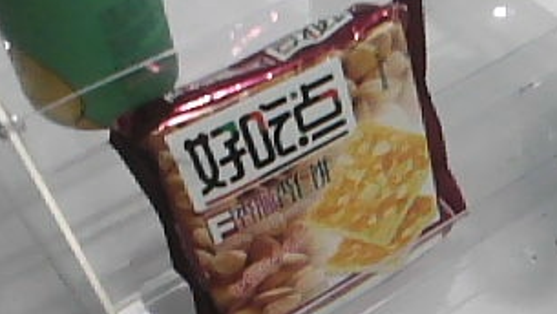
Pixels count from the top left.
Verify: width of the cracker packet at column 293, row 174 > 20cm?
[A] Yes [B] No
B

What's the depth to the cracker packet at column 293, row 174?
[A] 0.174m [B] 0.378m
B

